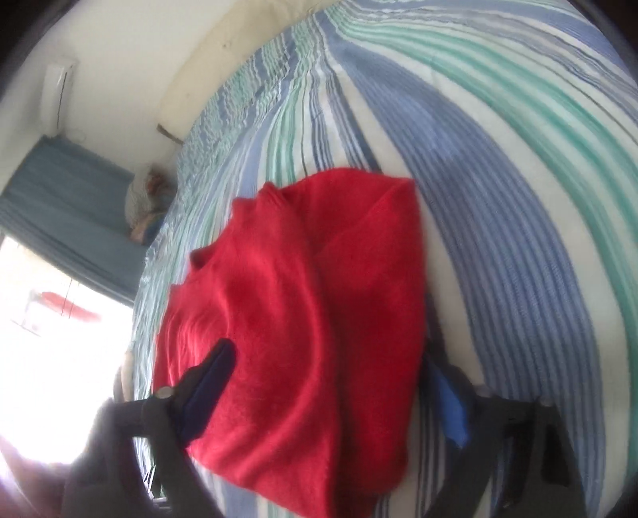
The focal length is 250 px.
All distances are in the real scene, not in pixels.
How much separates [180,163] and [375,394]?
1829 mm

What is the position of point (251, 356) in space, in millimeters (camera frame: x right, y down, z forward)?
(-45, 53, 148)

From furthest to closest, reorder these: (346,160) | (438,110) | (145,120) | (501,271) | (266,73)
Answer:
1. (145,120)
2. (266,73)
3. (346,160)
4. (438,110)
5. (501,271)

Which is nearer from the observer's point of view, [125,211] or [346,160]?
[346,160]

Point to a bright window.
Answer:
[52, 339]

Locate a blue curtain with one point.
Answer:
(67, 199)

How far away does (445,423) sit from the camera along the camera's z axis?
0.067 metres

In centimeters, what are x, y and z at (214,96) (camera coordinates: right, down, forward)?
(-61.9, -102.4, 103.5)

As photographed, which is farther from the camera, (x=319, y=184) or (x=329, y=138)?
(x=329, y=138)

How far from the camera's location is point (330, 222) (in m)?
0.143

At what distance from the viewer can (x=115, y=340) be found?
1672 mm

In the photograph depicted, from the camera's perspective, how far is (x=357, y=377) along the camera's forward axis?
10.0 cm

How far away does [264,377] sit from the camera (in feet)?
0.441

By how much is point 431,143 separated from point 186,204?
2.942 feet

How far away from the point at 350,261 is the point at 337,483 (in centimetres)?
11.0

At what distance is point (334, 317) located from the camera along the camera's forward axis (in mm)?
118

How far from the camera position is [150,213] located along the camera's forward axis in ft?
5.598

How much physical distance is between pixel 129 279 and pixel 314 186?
204.3cm

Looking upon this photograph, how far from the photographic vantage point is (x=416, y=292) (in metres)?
0.096
